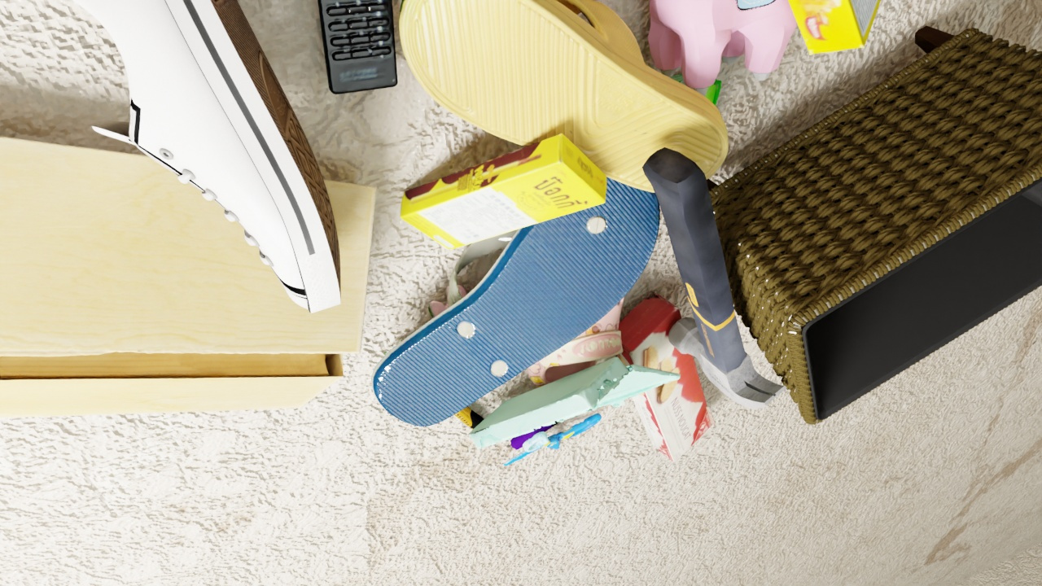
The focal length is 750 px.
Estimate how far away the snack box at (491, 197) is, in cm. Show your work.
Edge pixels: (405, 222), (594, 163)
Real size across the line of sight ≈ 14.6 cm
Size in pixels = sqrt((594 - 405)^2 + (222 - 163)^2) = 198 px
Distance from the camera = focal length * real size / size in pixels = 750 * 14.6 / 198 = 55.3 cm
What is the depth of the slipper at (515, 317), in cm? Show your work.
Edge pixels: (391, 414), (655, 196)
Real size across the line of sight ≈ 29.2 cm
Size in pixels = sqrt((655 - 391)^2 + (414 - 196)^2) = 342 px
Distance from the camera = focal length * real size / size in pixels = 750 * 29.2 / 342 = 64.0 cm
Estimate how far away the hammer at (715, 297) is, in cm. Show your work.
Edge pixels: (658, 151), (752, 408)
Real size across the line of sight ≈ 22.8 cm
Size in pixels = sqrt((752 - 658)^2 + (408 - 151)^2) = 274 px
Distance from the camera = focal length * real size / size in pixels = 750 * 22.8 / 274 = 62.4 cm
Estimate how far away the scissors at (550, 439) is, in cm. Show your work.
Edge pixels: (505, 465), (600, 414)
Real size across the line of sight ≈ 12.3 cm
Size in pixels = sqrt((600 - 505)^2 + (465 - 414)^2) = 108 px
Distance from the camera = focal length * real size / size in pixels = 750 * 12.3 / 108 = 85.4 cm
